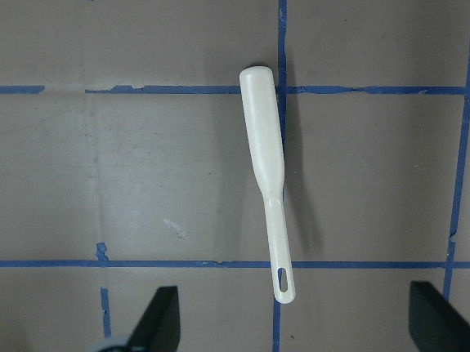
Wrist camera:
How far is the brush handle at [257, 82] laterally from where the fingertips are? Measure in cm. Positive means right. -2.0
In the image, to point at the brush handle at [257, 82], up or down for the end effector? up
Approach-axis distance from fingertips to the brush handle at [257, 82], please. Measure in cm. 29.4
